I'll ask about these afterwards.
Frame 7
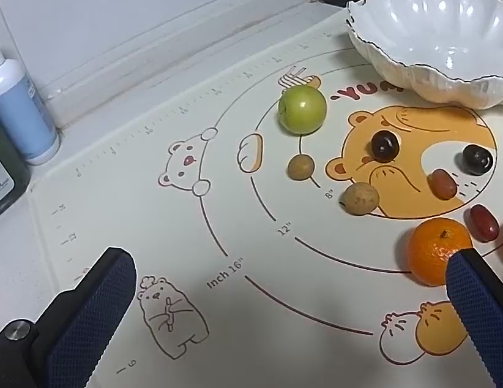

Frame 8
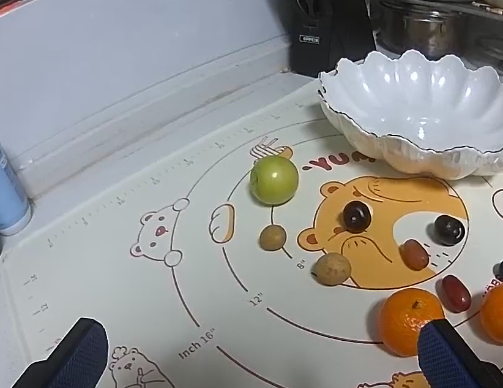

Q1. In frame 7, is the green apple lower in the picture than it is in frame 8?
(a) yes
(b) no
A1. b

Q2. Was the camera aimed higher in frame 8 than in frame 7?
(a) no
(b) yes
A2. b

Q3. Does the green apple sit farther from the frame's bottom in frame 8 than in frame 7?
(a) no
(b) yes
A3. a

